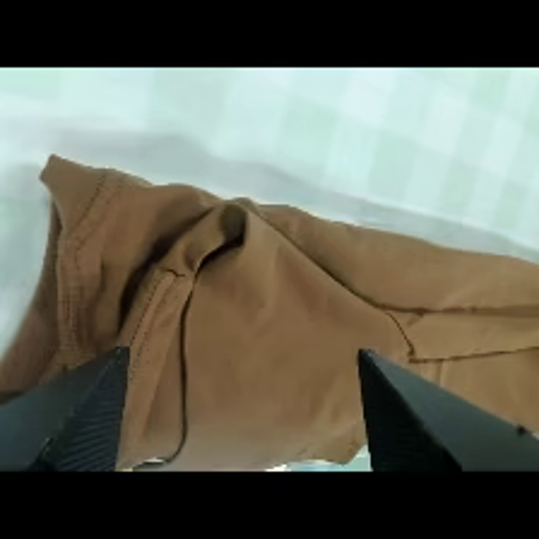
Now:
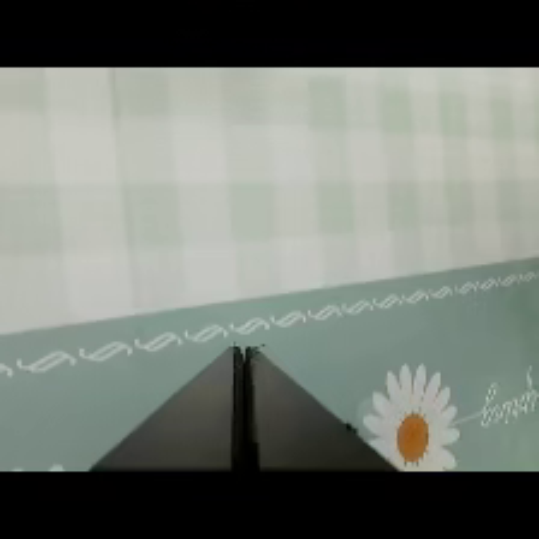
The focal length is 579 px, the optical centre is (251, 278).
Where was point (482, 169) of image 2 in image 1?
out of view
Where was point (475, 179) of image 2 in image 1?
out of view
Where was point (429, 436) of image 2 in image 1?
out of view
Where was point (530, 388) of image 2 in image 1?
out of view
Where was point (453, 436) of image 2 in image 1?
out of view
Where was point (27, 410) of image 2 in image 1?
out of view
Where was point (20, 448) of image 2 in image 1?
out of view
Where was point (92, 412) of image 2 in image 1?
out of view
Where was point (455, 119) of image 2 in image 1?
out of view
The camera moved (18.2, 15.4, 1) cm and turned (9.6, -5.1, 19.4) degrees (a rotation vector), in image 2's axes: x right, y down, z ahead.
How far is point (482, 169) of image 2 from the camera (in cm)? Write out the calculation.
Same point in image 1: out of view, so can't triangulate
Depth ~ 54.9 cm
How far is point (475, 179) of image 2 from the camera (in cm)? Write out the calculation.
Same point in image 1: out of view, so can't triangulate
Depth ~ 54.2 cm
